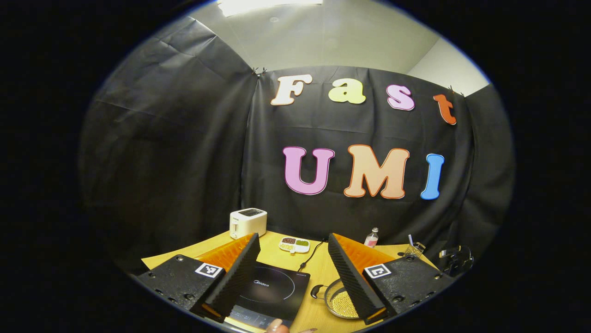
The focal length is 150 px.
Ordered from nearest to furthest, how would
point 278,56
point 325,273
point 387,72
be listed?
point 325,273 < point 387,72 < point 278,56

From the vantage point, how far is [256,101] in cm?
91.3

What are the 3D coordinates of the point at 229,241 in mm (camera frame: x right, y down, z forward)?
(-337, 418, 607)

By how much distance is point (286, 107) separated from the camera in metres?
0.868

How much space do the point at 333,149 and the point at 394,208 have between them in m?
0.533

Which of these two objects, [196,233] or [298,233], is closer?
[196,233]

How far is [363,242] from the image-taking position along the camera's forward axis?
730mm

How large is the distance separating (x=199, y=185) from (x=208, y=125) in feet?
1.117

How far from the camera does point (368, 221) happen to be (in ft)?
2.386

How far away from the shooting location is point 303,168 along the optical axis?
83.5 cm

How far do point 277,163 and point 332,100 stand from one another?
0.549 meters

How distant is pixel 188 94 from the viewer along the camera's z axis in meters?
0.459

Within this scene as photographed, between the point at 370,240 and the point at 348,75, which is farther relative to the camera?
the point at 348,75

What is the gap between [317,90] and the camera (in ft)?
2.669

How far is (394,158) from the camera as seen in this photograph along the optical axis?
683 millimetres

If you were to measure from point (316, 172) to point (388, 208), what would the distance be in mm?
482

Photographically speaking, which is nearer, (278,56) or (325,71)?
(325,71)

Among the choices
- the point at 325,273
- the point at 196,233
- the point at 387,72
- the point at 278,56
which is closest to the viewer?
the point at 325,273

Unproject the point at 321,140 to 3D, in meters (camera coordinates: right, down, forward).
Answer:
(0.140, -0.179, 0.806)

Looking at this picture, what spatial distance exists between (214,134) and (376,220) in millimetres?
1041

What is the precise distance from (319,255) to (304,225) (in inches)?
9.98

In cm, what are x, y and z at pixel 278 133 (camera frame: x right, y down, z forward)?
(-11.0, -24.4, 87.9)

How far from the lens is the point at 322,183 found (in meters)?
0.801
